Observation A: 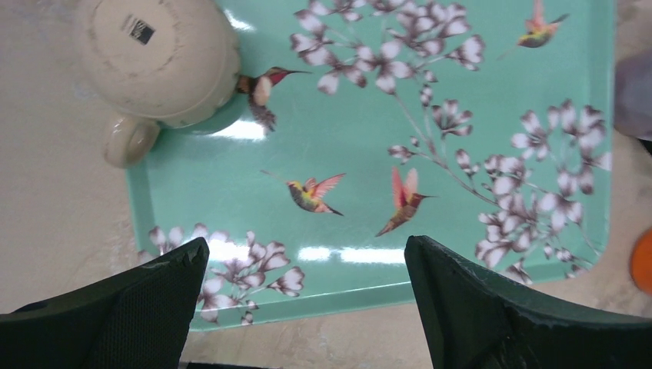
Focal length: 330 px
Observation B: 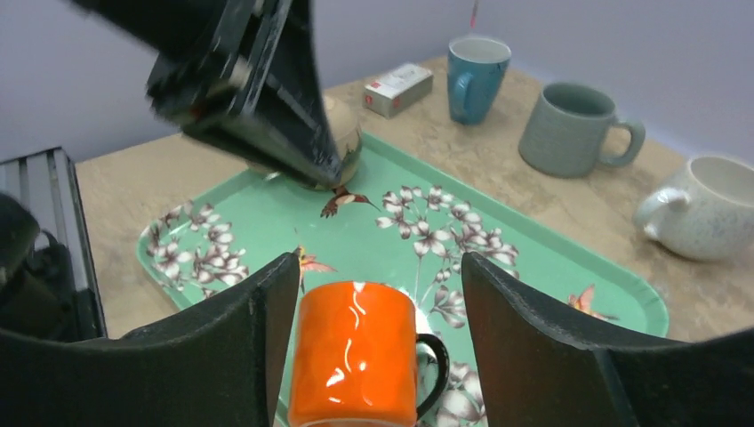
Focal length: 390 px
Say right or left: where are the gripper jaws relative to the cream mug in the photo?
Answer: Left.
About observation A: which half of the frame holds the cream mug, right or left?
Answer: Left.
